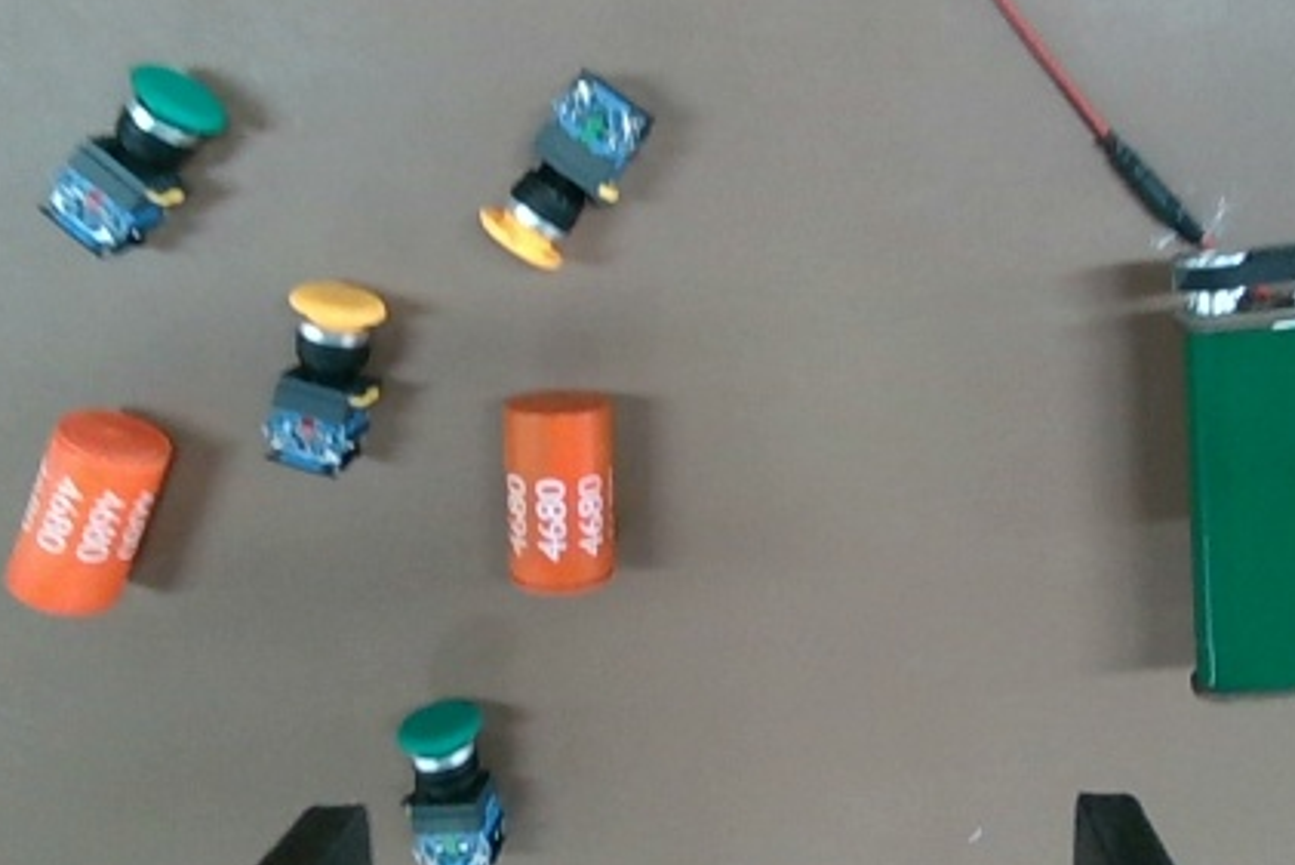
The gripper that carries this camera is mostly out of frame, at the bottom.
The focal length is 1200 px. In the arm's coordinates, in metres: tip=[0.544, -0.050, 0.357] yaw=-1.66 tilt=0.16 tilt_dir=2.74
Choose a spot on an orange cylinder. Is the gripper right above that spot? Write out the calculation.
Orange cylinder: at (103, 469)
Going straight down, the gripper lands at: (823, 320)
Error right in the picture ≈ -0.306 m
Error up in the picture ≈ -0.054 m
Picture right, in the arm's axes = (cos(yaw), sin(yaw)) = (cos(-1.66), sin(-1.66)) = (-0.089, -0.996)
Picture up, in the arm's axes = (-sin(yaw), cos(yaw)) = (0.996, -0.089)
Move = error right × picture right + error up × picture up = -0.306 × (-0.089, -0.996) + (-0.054) × (0.996, -0.089) = (-0.027, 0.310) m
Goal = tip + move = (0.544, -0.050) + (-0.027, 0.310) = (0.517, 0.260) m
Length of the move = √((-0.027)² + 0.310²) = 0.311 m
Lined up (within 0.02 m)? 0.311 ≥ 0.02, so no
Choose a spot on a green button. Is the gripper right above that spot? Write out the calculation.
Green button: at (170, 93)
Going straight down, the gripper lands at: (823, 320)
Error right in the picture ≈ -0.265 m
Error up in the picture ≈ 0.101 m
Picture right, in the arm's axes = (cos(yaw), sin(yaw)) = (cos(-1.66), sin(-1.66)) = (-0.089, -0.996)
Picture up, in the arm's axes = (-sin(yaw), cos(yaw)) = (0.996, -0.089)
Move = error right × picture right + error up × picture up = -0.265 × (-0.089, -0.996) + 0.101 × (0.996, -0.089) = (0.124, 0.255) m
Goal = tip + move = (0.544, -0.050) + (0.124, 0.255) = (0.668, 0.205) m
Length of the move = √(0.124² + 0.255²) = 0.284 m
Lined up (within 0.02 m)? 0.284 ≥ 0.02, so no
